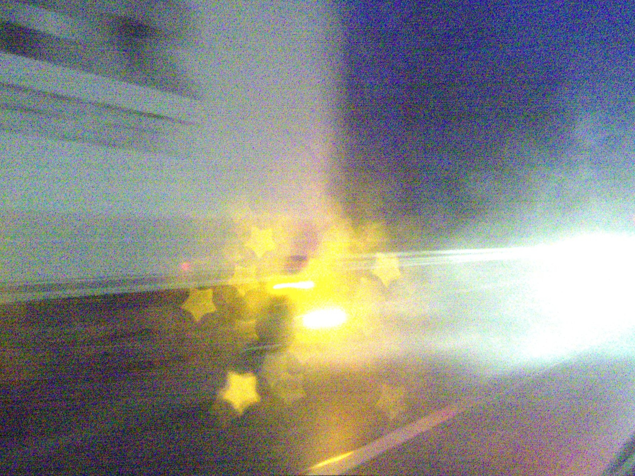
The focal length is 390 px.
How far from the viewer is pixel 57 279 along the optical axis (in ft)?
8.52

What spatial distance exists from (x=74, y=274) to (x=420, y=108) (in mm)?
2417

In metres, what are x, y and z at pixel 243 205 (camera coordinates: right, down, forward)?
(-0.64, -0.27, 3.44)

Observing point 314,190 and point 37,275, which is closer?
point 37,275

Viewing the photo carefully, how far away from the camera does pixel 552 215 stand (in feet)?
162

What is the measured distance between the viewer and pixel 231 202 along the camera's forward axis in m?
3.41

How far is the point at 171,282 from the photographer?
3006 millimetres

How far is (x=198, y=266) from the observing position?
10.4 ft

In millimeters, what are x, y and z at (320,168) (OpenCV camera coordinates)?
(275, -6571, 38787)

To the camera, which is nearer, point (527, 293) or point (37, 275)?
point (37, 275)

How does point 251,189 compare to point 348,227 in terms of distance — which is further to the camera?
point 348,227

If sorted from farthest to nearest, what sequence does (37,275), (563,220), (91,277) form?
(563,220)
(91,277)
(37,275)

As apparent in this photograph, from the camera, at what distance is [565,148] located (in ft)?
197

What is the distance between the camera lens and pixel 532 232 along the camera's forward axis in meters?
51.1

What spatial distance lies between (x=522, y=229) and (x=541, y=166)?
1362 centimetres

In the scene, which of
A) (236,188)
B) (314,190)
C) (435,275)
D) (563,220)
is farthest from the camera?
(563,220)

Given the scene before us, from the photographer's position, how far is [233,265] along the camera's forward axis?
11.1 ft

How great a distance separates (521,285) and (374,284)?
429cm

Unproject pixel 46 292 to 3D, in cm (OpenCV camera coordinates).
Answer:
(-169, 33, 253)

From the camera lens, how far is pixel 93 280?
271cm

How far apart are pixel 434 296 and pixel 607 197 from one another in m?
78.0

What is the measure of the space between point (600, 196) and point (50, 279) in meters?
85.5

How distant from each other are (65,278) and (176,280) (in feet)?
2.32
